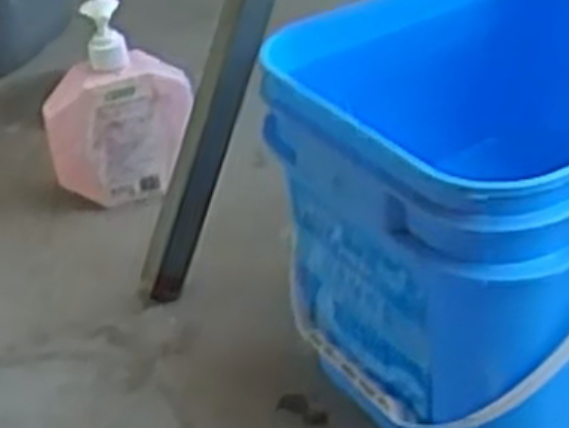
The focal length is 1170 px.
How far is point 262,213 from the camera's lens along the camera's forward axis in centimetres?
104.0

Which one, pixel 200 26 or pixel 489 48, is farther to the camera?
pixel 200 26

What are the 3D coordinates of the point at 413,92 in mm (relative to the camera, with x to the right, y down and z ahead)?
(88, -83, 805)

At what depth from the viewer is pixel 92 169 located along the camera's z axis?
3.243 ft

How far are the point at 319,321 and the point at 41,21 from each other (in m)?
0.594

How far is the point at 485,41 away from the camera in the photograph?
0.818 m

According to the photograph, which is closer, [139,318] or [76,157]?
[139,318]

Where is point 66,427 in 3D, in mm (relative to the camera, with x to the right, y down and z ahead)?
(-147, 143, 796)

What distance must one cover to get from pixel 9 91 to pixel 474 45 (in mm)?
593

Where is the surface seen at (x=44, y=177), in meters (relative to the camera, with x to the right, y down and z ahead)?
(-0.222, -0.034, 1.075)

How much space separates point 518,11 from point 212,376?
32.7cm

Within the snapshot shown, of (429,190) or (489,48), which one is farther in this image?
(489,48)

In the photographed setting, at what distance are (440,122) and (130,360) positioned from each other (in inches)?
10.85

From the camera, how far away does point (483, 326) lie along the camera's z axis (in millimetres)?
632

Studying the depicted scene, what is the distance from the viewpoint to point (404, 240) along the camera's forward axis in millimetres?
633

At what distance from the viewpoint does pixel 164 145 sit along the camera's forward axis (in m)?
1.002

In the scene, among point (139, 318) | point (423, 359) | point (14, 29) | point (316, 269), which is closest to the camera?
point (423, 359)

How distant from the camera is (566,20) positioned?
2.596ft

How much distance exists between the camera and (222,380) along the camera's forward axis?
0.822 metres

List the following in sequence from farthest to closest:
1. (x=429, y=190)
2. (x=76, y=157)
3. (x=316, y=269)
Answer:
(x=76, y=157), (x=316, y=269), (x=429, y=190)

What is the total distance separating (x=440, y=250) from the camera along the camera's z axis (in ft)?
1.986

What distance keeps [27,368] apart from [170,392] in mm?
110

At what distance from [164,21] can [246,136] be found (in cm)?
36.0
